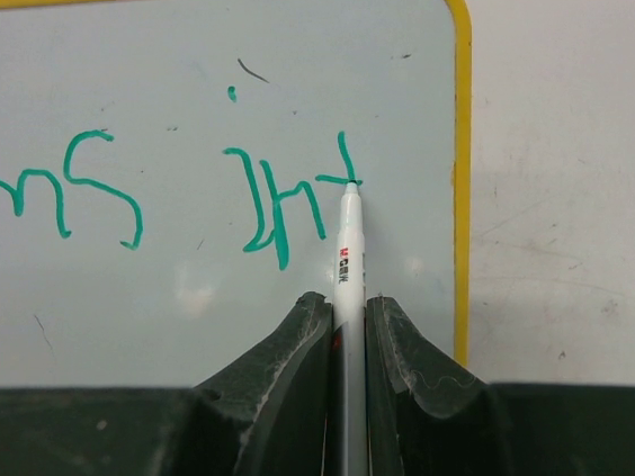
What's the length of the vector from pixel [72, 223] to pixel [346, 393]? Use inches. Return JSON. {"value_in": 5.8}
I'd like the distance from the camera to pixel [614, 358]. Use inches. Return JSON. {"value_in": 12.9}
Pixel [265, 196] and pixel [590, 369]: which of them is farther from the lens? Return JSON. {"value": "pixel [590, 369]"}
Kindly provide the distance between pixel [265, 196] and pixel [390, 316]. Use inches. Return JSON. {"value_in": 3.8}
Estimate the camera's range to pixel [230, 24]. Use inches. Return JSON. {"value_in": 6.8}
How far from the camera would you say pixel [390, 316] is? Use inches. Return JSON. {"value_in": 4.5}
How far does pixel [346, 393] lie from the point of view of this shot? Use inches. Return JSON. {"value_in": 4.5}
